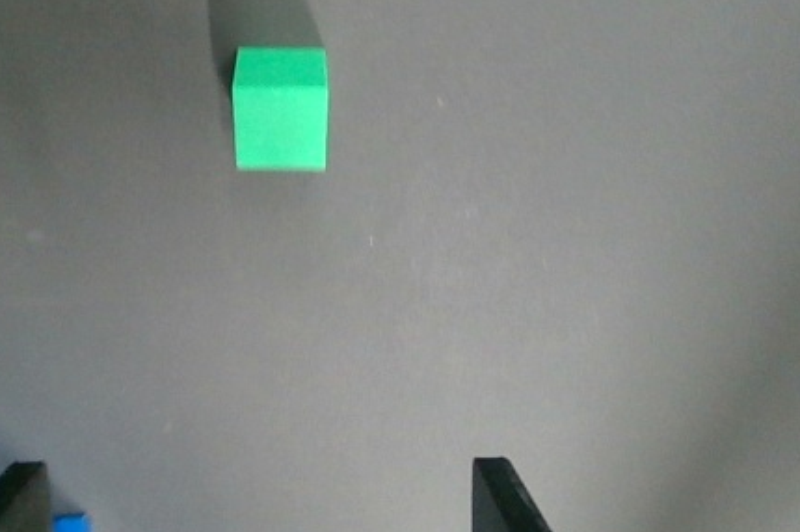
Q1. What's the actual width across the green cube?
a) 0.8 in b) 1.3 in
A1. b)

Q2. What distance is the green cube from the camera at?
a) 7.2 in b) 5.0 in c) 3.4 in d) 10.4 in
A2. d)

